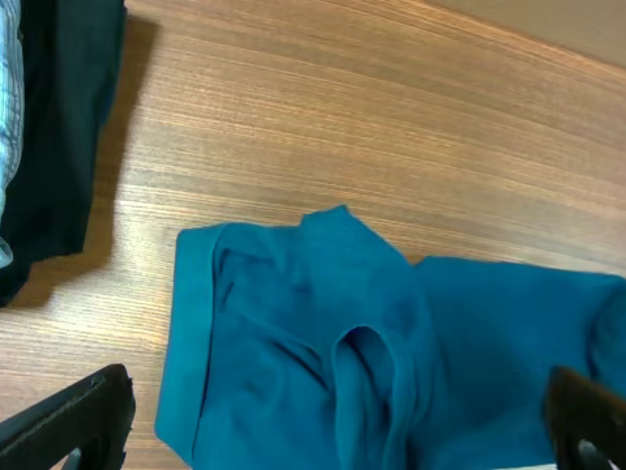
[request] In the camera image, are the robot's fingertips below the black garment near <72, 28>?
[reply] Yes.
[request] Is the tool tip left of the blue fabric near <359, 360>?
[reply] yes
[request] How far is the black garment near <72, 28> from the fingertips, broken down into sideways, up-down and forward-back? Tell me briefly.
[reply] 0.201 meters to the left, 0.074 meters up and 0.279 meters forward.
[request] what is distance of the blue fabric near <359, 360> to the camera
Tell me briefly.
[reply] 0.342 meters or so.
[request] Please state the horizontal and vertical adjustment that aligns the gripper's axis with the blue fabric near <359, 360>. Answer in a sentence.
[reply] It's 0.015 meters to the right and 0.169 meters down in the gripper's frame.
